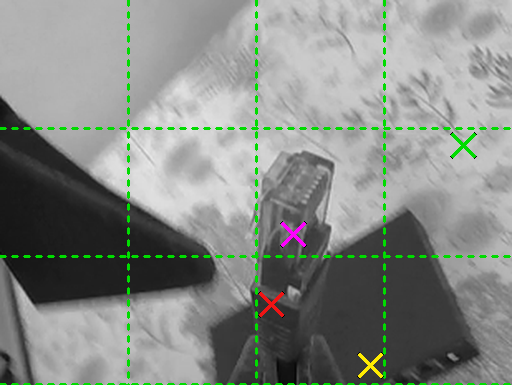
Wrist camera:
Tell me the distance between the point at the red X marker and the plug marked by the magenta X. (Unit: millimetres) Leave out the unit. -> 15
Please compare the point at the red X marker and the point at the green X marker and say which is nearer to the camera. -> point at the red X marker
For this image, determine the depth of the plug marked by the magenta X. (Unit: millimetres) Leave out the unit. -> 100
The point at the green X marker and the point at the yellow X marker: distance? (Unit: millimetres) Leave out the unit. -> 168
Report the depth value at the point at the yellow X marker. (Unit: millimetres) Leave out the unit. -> 349
